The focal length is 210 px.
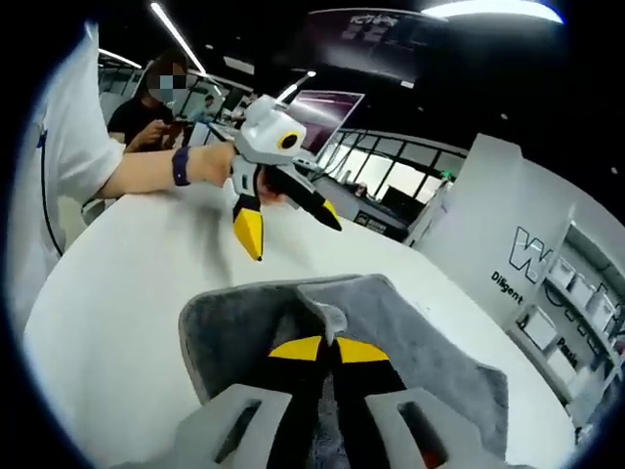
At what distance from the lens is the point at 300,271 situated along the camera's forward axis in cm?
29.0

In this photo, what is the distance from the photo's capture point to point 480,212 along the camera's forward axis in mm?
2060

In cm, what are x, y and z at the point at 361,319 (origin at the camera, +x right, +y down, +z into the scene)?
(4.5, 9.4, 24.2)

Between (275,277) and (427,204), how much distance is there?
261.9cm

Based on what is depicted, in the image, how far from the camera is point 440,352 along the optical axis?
25.0cm

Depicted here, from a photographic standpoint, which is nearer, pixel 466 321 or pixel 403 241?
pixel 466 321

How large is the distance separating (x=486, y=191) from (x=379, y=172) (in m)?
2.923

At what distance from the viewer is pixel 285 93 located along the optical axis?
452.5cm

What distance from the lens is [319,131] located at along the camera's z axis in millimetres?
511

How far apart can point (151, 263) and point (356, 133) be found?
6.464 meters

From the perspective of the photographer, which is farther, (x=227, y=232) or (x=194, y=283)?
(x=227, y=232)

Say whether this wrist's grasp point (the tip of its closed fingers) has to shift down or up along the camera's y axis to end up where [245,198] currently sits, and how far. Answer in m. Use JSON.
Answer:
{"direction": "up", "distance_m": 0.102}

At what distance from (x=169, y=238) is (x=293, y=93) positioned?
5904mm

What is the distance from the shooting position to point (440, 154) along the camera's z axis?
3.286 m

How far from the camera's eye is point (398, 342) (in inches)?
9.16

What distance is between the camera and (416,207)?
343.8 cm

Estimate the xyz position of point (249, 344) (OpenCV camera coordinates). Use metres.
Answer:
(-0.059, 0.078, 0.139)

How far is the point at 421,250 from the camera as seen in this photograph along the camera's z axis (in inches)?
103.10

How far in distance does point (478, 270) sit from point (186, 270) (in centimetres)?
275.0

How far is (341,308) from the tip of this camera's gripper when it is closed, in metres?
0.117

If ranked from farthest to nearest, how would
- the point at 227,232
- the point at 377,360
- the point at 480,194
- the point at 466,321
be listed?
the point at 480,194
the point at 466,321
the point at 227,232
the point at 377,360

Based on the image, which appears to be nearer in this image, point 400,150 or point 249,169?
point 249,169

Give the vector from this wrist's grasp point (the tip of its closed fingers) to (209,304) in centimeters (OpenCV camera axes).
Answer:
(-11.0, -0.4, 2.2)

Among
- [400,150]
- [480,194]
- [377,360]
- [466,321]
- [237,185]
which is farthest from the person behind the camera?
[400,150]

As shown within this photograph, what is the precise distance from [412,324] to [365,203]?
2075 millimetres

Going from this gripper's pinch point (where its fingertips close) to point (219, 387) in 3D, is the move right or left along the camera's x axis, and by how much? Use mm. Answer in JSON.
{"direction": "left", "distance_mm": 79}

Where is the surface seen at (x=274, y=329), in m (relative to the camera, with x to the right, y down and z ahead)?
(-0.044, 0.075, 0.167)
